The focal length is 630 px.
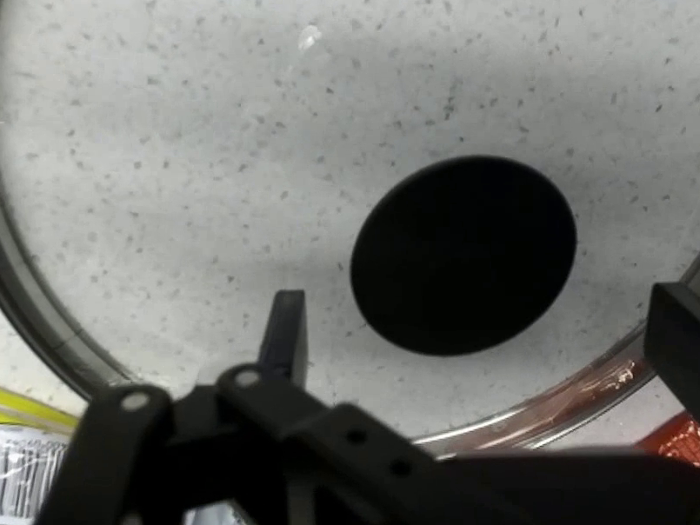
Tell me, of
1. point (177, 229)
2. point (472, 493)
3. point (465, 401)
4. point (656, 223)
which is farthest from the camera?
point (465, 401)

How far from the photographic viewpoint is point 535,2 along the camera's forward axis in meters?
0.193

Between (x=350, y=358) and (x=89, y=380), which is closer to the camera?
(x=89, y=380)

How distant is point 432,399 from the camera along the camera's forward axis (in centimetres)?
27.2

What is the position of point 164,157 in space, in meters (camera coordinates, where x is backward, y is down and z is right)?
(-0.202, -0.033, -0.059)

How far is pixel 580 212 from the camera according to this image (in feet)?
0.769

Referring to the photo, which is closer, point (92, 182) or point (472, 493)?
point (472, 493)

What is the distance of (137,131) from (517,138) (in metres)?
0.125

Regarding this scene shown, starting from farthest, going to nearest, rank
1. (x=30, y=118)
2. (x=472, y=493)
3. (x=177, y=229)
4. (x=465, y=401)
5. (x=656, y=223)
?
(x=465, y=401) → (x=656, y=223) → (x=177, y=229) → (x=30, y=118) → (x=472, y=493)

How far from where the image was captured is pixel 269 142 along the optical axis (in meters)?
0.204

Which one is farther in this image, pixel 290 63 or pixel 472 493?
pixel 290 63

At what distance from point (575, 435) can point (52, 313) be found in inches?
9.01

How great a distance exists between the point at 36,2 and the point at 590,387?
0.254m

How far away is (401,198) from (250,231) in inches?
3.39

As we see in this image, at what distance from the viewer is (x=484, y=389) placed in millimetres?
274

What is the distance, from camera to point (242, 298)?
23.3cm

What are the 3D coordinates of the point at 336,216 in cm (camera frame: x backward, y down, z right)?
(-22.2, -1.6, -0.5)

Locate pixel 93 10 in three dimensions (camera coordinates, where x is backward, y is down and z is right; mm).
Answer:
(-178, -71, -72)

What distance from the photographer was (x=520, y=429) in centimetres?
28.6

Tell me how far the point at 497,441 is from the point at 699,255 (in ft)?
0.379

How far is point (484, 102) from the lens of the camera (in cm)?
20.7

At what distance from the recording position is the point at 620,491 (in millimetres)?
87

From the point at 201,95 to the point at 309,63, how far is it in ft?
0.113
